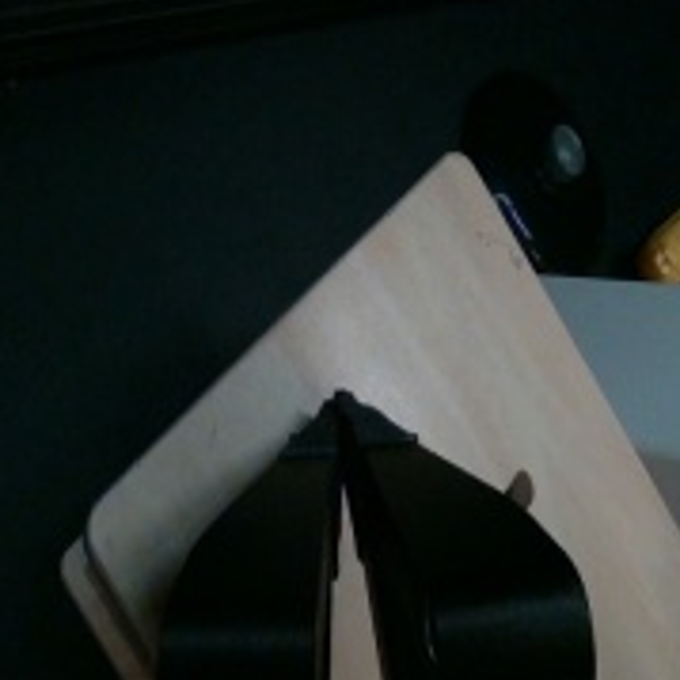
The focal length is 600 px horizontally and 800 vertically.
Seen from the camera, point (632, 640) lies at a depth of 182 millimetres.
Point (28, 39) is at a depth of 261 millimetres.
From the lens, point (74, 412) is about 246 millimetres away.
